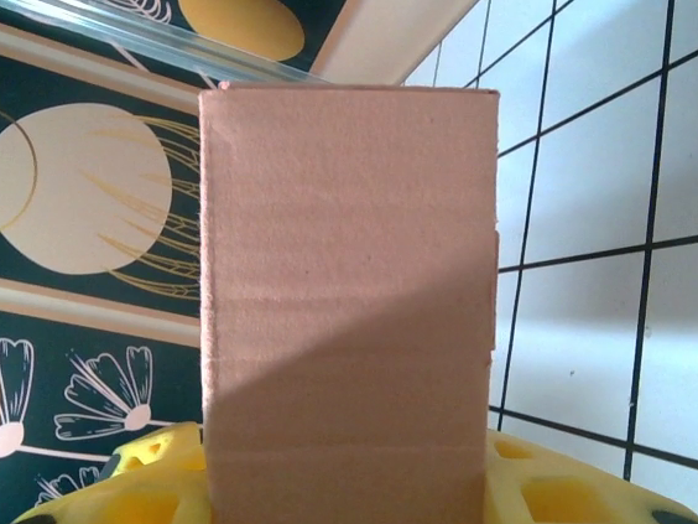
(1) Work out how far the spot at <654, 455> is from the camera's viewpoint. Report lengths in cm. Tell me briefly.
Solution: The range from the camera to the spot at <654, 455> is 22.3 centimetres.
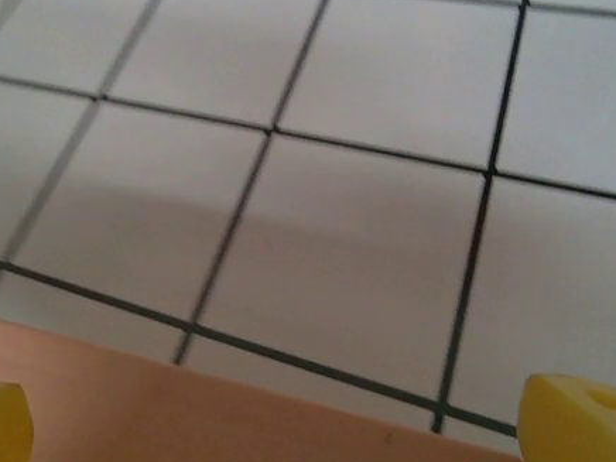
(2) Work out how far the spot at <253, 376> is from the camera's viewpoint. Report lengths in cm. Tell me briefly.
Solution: The range from the camera to the spot at <253, 376> is 21.6 centimetres.
